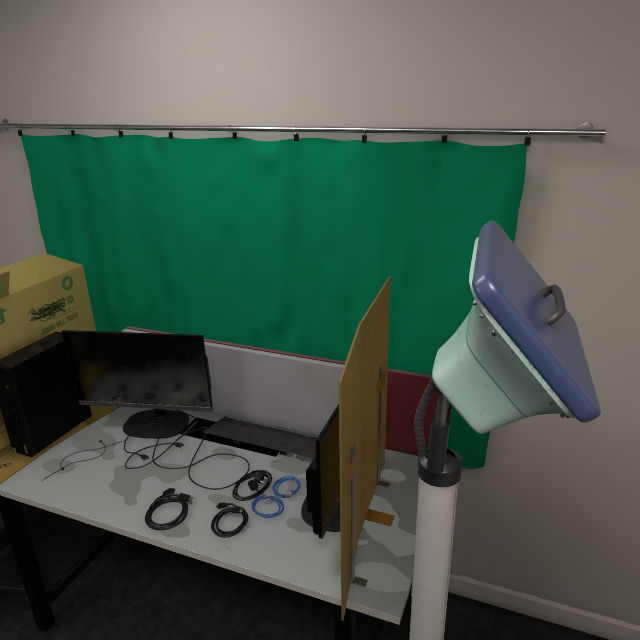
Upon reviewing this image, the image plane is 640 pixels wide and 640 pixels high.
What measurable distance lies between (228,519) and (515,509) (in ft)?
3.581

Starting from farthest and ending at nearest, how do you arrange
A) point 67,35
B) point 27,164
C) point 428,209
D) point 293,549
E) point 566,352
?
point 27,164, point 67,35, point 428,209, point 293,549, point 566,352

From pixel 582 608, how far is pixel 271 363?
154.0 centimetres

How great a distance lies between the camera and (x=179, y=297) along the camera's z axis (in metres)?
2.267

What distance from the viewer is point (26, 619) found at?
7.621ft

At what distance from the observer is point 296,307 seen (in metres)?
2.100

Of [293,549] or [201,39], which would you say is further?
[201,39]

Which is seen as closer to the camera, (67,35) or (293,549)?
(293,549)

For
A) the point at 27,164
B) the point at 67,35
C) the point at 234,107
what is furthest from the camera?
the point at 27,164

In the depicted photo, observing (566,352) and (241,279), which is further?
(241,279)

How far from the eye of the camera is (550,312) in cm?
63.7

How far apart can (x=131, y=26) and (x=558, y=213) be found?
5.140ft

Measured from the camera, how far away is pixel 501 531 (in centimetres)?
219.5

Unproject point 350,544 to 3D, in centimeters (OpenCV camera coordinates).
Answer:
(8.1, 59.4, 149.2)

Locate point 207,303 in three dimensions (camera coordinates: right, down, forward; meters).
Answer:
(-0.445, -0.065, 2.229)

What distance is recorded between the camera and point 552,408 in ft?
1.882

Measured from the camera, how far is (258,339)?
87.24 inches

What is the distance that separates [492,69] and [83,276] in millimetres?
1745

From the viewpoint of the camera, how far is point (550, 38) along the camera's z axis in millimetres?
1523

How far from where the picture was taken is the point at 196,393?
2114mm

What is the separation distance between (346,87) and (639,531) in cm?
181.4

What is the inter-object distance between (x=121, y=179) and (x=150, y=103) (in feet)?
1.017

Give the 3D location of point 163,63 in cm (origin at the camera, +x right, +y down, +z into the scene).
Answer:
(-54.8, -89.8, 197.4)
